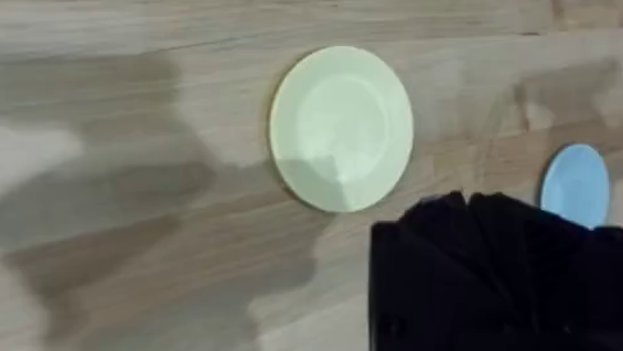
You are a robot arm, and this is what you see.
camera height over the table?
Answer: 286mm
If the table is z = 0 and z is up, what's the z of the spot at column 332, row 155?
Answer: 0mm
